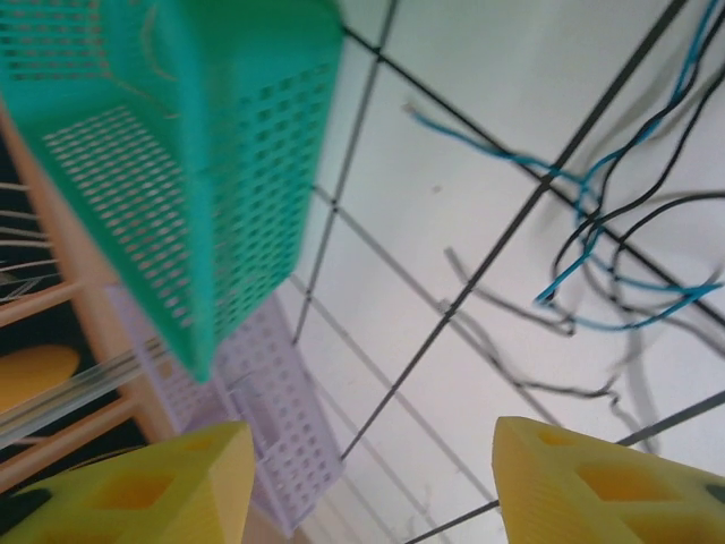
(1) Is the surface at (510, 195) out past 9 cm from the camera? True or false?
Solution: true
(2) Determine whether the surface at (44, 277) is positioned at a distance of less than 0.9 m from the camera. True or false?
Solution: true
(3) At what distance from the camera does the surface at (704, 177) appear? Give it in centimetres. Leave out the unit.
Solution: 14.0
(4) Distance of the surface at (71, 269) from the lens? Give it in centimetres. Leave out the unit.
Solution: 62.3
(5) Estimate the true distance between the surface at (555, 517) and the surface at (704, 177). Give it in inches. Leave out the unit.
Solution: 5.1
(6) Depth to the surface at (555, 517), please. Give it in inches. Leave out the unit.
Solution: 2.5
